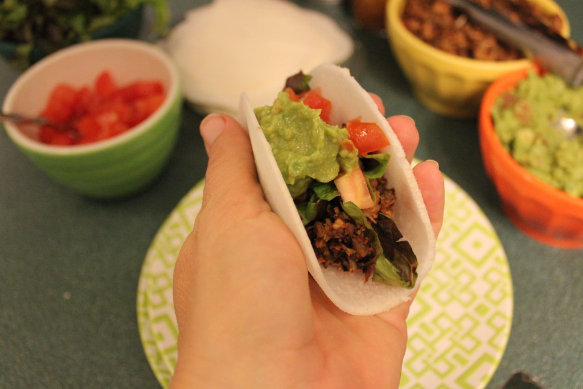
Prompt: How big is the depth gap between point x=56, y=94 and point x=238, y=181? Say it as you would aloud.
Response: Twelve centimetres

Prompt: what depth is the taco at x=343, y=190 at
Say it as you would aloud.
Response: Twenty-four centimetres

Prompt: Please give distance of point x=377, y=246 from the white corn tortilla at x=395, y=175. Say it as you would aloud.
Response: Three centimetres

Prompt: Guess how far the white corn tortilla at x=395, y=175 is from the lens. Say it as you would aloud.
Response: Twenty-five centimetres

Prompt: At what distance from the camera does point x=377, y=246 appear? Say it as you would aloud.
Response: Twenty-four centimetres

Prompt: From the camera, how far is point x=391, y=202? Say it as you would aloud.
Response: Twenty-five centimetres

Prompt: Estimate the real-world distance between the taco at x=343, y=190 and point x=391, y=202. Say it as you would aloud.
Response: Three centimetres

